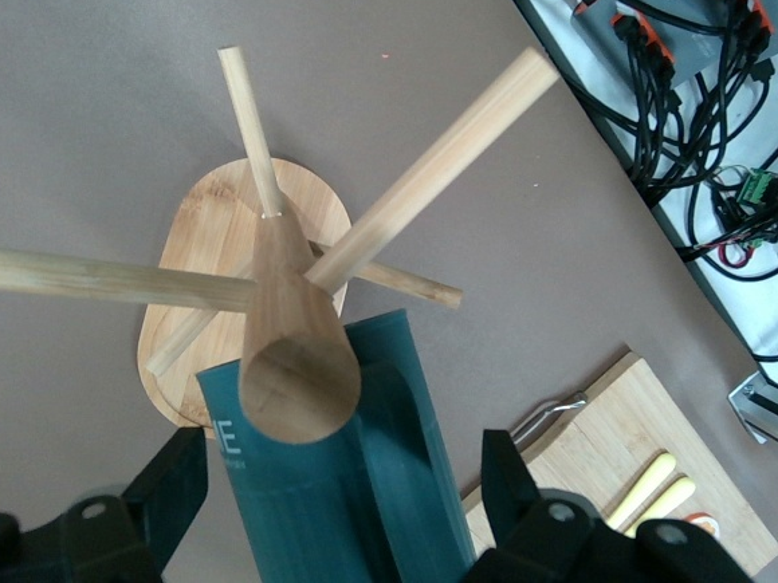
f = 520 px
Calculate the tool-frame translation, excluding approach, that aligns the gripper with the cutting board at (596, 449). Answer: right: 21.2 centimetres, then down: 13.3 centimetres
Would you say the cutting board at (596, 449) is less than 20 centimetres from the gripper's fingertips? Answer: no
